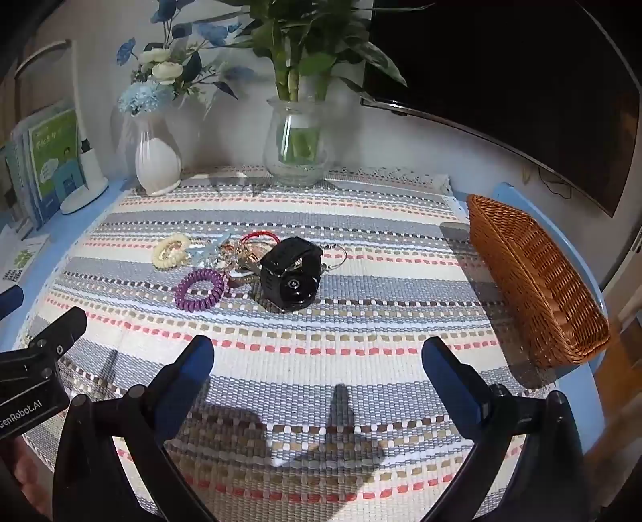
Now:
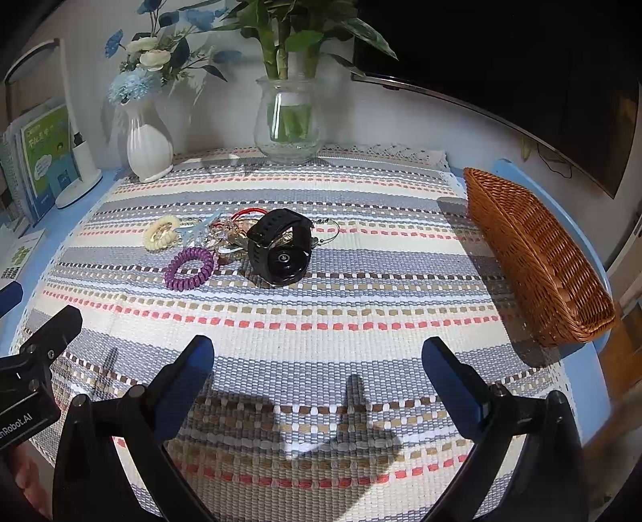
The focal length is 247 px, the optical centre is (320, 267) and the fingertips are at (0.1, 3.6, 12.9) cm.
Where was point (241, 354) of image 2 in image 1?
[252, 376]
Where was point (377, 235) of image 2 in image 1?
[382, 262]
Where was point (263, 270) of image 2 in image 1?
[275, 297]
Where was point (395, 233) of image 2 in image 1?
[400, 260]
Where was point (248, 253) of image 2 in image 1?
[260, 279]
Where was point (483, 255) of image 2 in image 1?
[483, 281]
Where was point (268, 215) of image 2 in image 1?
[281, 243]
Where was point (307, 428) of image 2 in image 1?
[315, 447]
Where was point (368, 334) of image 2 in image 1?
[374, 359]
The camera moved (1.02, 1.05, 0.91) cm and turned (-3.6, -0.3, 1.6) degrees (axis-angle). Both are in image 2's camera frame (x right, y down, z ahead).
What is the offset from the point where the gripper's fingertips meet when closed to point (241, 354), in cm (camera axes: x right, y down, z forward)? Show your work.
Match in image 1: (252, 376)
Lens distortion: large, but it mostly cancels out here
With the camera's turn undone = (252, 376) rotated by (3.6, 0.3, -1.6) degrees = (258, 360)
Shift in x = 258 - 241 = 17 px
Pixels from centre = 258 - 320 = -62 px
Depth = (focal length * move right - pixels from centre * move ahead) / shift = (247 * 1.02 - (-62) * 0.91) / 17 = (251.94 - (-56.42)) / 17 = 308.36 / 17 = 18.1 cm
Right of the camera ~ -6.3 cm
Down from the camera ~ 6.9 cm
Offset = (right, down, depth) - fingertips = (-6.3, 6.9, 18.1) - (0.1, 3.6, 12.9) = (-6.4, 3.3, 5.2) cm
Between the fingers? no
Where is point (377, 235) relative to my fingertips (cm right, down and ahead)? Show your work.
Match in image 1: (382, 262)
Lens distortion: small
With the camera's turn undone = (382, 262) rotated by (3.6, 0.3, -1.6) degrees = (383, 245)
Shift in y = 245 - 235 = 10 px
Pixels from centre = 245 - 267 = -22 px
Depth = (focal length * move down - pixels from centre * move ahead) / shift = (247 * 1.05 - (-22) * 0.91) / 10 = (259.35 - (-20.02)) / 10 = 279.37 / 10 = 27.9 cm
Right of the camera = (x - centre x) * depth / focal length = (377 - 320) * 27.9 / 247 = 6.4 cm
Down from the camera = (y - centre y) * depth / focal length = (235 - 267) * 27.9 / 247 = -3.6 cm
Offset = (right, down, depth) - fingertips = (6.4, -3.6, 27.9) - (0.1, 3.6, 12.9) = (6.3, -7.2, 15.0) cm
Between the fingers? no
